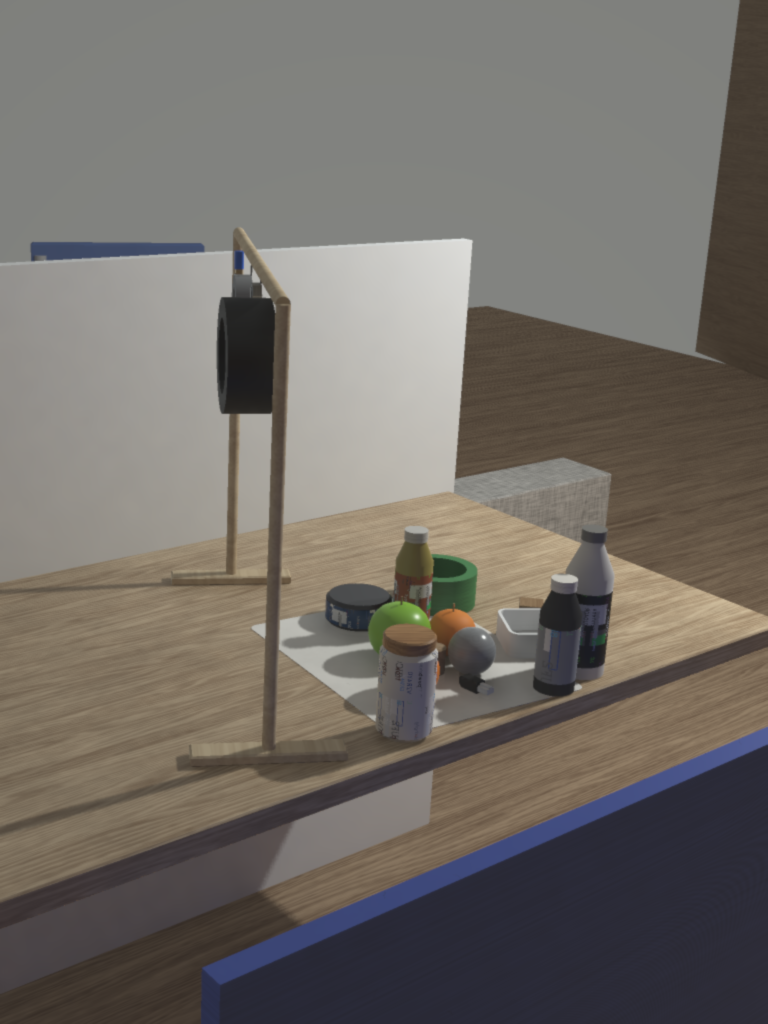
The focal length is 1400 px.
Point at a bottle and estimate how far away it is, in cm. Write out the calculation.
Location: (558, 638)
Edge pixels: (553, 695), (564, 574)
Apparent size = sqrt((564 - 553)**2 + (695 - 574)**2) = 121 px
Real size ~ 14.1 cm
Distance = focal length * real size / apparent size = 1400 * 14.1 / 121 = 163.1 cm
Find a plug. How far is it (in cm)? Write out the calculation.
Location: (475, 684)
Edge pixels: (459, 677), (493, 692)
Apparent size = sqrt((493 - 459)**2 + (692 - 677)**2) = 37 px
Real size ~ 4.5 cm
Distance = focal length * real size / apparent size = 1400 * 4.5 / 37 = 170.3 cm
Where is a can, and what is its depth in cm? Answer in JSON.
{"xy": [354, 605], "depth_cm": 174.6}
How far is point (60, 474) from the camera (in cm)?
186.1
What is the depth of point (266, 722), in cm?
141.5
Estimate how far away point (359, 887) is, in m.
2.344
